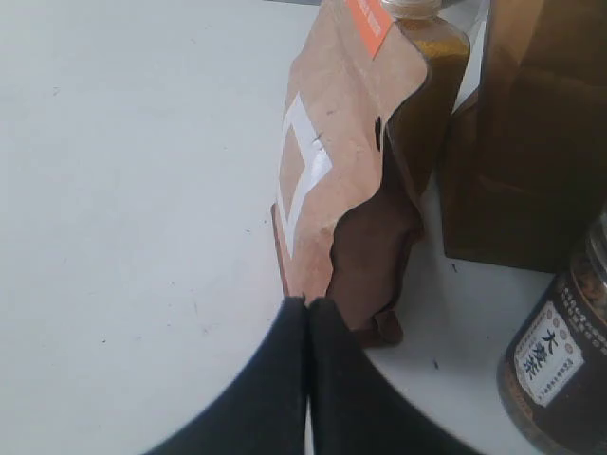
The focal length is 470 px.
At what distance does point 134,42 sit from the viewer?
52.6 cm

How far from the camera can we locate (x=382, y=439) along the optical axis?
0.202 ft

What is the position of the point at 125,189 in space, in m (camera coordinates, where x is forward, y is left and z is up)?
(0.344, 0.129, 0.013)

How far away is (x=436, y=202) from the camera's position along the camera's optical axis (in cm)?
36.2

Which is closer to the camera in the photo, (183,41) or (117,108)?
(117,108)

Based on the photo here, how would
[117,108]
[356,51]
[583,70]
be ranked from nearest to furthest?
1. [356,51]
2. [583,70]
3. [117,108]

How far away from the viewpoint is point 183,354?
24.9cm

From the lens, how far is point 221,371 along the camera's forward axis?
0.24 meters

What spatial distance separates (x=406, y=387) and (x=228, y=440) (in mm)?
207

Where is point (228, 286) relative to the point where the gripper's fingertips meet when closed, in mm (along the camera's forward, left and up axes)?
(165, 47, -17)

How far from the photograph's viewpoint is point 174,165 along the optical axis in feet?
1.21

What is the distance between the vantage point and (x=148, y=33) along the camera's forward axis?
546 mm

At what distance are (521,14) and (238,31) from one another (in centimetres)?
39.6

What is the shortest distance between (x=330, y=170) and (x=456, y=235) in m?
0.15

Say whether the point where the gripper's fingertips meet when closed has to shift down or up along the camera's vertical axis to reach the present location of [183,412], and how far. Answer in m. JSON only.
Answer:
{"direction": "down", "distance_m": 0.067}

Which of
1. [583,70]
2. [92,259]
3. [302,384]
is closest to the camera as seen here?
[302,384]

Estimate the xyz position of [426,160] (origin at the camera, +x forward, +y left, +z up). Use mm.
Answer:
(330, -88, 33)

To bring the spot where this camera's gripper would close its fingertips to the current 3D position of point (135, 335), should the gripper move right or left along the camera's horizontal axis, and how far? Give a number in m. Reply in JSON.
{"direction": "left", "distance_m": 0.093}

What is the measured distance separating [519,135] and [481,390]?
13.7cm

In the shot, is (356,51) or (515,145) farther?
(515,145)

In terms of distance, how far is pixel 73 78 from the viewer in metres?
0.46

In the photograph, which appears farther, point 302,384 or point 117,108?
point 117,108

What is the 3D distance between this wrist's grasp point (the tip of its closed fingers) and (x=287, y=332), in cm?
2.5

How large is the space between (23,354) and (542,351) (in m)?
0.26

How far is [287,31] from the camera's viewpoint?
0.58 m

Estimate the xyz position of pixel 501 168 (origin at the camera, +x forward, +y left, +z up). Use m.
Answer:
(0.267, -0.113, 0.022)

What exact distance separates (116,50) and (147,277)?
12.72 inches
